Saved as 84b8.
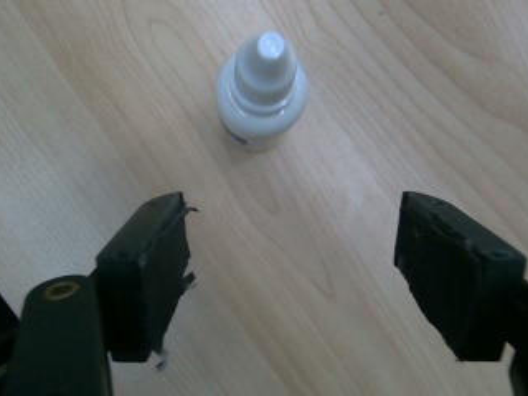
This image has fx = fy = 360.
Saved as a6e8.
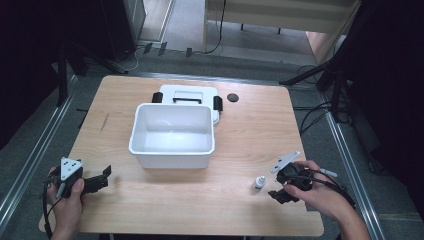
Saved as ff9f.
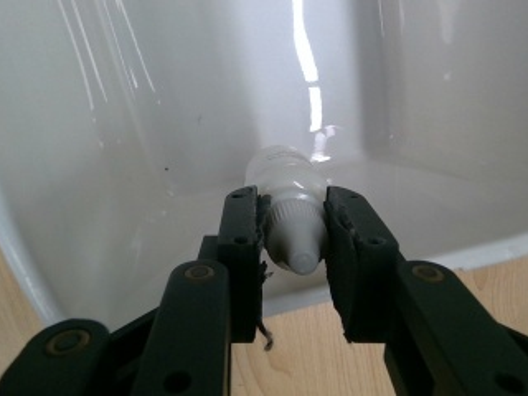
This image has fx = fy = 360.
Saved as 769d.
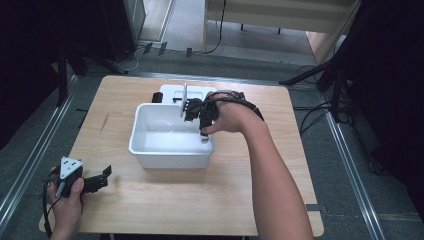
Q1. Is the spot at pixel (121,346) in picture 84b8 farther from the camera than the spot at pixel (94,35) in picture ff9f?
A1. Nope.

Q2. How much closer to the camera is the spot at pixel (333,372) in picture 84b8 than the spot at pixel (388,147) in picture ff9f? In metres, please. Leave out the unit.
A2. 0.06

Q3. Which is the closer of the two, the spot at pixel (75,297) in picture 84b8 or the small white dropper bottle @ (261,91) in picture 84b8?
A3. spot at pixel (75,297) in picture 84b8

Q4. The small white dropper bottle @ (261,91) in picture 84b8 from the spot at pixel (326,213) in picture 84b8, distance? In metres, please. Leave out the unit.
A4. 0.09

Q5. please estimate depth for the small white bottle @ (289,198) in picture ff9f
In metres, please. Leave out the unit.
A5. 0.10

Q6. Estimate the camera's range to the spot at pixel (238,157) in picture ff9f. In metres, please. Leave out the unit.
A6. 0.22

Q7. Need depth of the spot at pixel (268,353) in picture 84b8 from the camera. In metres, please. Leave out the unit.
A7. 0.17

